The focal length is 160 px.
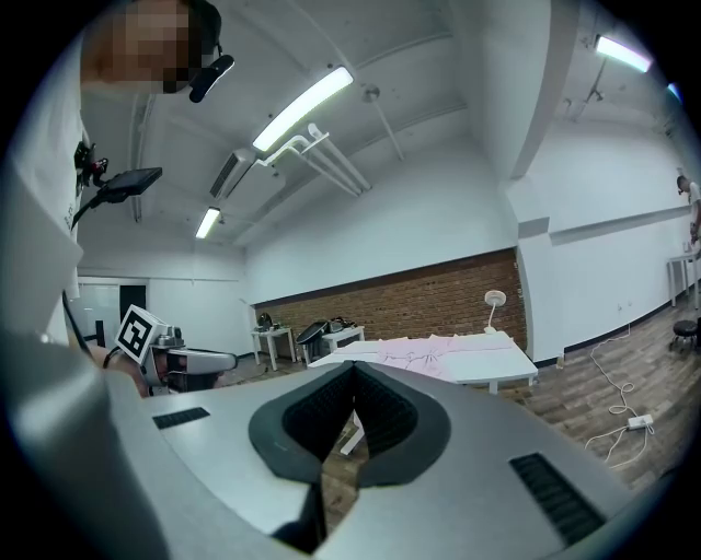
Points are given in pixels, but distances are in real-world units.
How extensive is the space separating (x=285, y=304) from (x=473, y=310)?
338.5cm

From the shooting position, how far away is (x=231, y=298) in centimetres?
373.8

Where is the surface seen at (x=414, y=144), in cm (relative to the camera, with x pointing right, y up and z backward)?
(85.1, 195.6, -185.3)

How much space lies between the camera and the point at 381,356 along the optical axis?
99.1cm

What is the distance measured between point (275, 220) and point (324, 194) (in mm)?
1311

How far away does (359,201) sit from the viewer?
2385mm

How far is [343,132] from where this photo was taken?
1682 millimetres

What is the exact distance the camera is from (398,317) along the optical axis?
2.209 meters

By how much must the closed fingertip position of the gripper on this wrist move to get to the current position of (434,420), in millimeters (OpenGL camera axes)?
(39, -2, 56)

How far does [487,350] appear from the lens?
69.4 cm

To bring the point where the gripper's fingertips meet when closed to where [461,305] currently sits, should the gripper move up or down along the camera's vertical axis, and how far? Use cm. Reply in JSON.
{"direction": "down", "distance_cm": 22.6}

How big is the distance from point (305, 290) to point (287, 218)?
163.1 centimetres

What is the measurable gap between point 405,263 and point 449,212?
2.761 feet

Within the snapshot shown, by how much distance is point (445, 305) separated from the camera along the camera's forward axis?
1909mm

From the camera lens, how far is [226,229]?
323.5cm

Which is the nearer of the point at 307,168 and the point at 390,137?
the point at 390,137

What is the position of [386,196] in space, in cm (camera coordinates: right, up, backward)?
(45.5, 124.3, -217.9)

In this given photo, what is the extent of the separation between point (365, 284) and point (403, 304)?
2.102 feet

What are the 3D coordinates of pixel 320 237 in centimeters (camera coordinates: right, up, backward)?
(-58.3, 77.7, -274.6)

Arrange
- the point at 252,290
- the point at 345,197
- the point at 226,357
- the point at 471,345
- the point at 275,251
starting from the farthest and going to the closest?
the point at 252,290 → the point at 275,251 → the point at 345,197 → the point at 471,345 → the point at 226,357

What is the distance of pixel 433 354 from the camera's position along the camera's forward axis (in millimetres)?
802

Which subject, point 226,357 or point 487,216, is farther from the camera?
point 487,216

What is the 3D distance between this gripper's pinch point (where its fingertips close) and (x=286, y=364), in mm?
3563

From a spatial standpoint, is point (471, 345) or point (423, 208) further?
point (423, 208)

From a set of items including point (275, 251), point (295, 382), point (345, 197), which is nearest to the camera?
point (295, 382)

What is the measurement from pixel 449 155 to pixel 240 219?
3.818m

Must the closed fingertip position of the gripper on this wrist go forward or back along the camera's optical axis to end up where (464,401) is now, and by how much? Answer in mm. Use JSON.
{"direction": "back", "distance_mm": 50}
